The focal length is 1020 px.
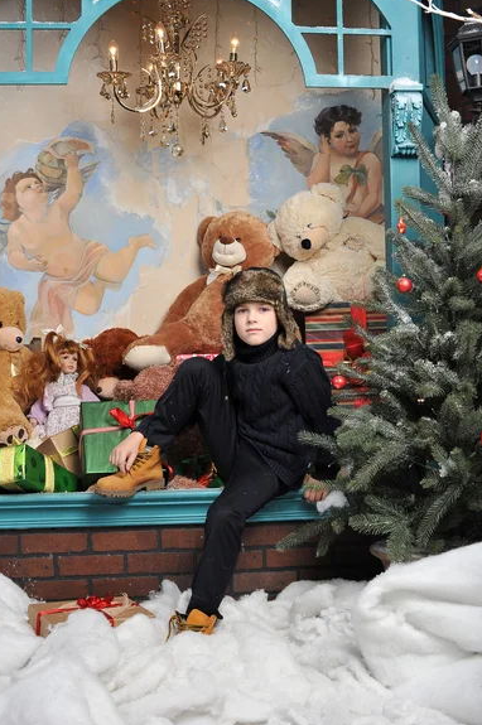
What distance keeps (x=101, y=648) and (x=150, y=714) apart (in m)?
0.27

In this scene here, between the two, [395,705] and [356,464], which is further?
[356,464]

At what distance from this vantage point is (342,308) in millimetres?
5625

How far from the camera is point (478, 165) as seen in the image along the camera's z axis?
12.5 ft

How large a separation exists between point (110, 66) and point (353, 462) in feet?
10.6

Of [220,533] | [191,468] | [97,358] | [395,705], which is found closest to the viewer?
[395,705]

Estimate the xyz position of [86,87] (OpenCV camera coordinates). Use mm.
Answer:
(-980, -1744, 6458)

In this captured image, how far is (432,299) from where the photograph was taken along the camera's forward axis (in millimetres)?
3729

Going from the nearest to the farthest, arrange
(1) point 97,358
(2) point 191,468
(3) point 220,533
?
(3) point 220,533 < (2) point 191,468 < (1) point 97,358

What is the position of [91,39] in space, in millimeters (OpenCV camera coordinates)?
(-945, -2042, 6437)

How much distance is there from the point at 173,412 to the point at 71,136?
2.95 m

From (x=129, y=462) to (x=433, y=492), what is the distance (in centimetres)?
118

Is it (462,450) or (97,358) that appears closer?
(462,450)

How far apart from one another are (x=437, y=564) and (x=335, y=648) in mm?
529

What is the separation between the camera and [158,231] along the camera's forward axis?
648 centimetres

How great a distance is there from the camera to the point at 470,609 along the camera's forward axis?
3.15 meters

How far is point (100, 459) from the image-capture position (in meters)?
4.27

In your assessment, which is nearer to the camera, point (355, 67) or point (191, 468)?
point (191, 468)

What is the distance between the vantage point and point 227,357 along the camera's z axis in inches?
164

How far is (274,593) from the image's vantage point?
4199 millimetres

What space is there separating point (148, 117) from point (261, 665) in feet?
13.1

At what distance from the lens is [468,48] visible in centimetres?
418

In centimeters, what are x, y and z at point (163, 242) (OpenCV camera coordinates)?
(-49, -76, 648)
